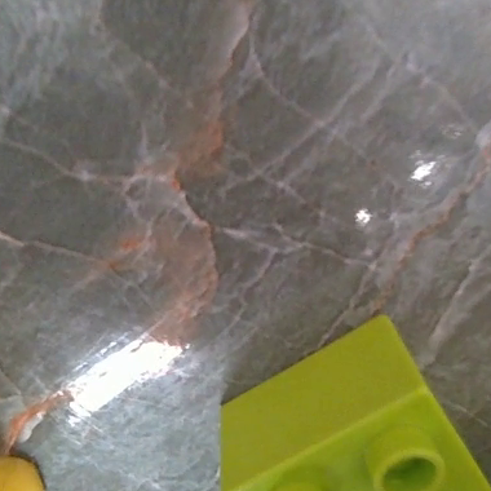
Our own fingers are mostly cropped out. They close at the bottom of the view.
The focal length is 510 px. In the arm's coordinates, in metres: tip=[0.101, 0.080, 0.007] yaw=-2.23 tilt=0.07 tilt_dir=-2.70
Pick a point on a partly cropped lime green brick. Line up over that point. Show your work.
Partly cropped lime green brick: pixel (349, 469)
Going straight down, the gripper lands at: (277, 475)
Error right in the picture ≈ 0.008 m
Error up in the picture ≈ 0.020 m
Picture right, in the arm's axes = (cos(yaw), sin(yaw)) = (cos(-2.23), sin(-2.23)) = (-0.612, -0.790)
Picture up, in the arm's axes = (-sin(yaw), cos(yaw)) = (0.790, -0.612)
Move = error right × picture right + error up × picture up = 0.008 × (-0.612, -0.790) + 0.020 × (0.790, -0.612) = (0.011, -0.019) m
Target = tip + move = (0.101, 0.080) + (0.011, -0.019) = (0.112, 0.061) m
Length of the move = √(0.011² + (-0.019)²) = 0.022 m
Already lined up (within 0.02 m)? 0.022 ≥ 0.02, so no
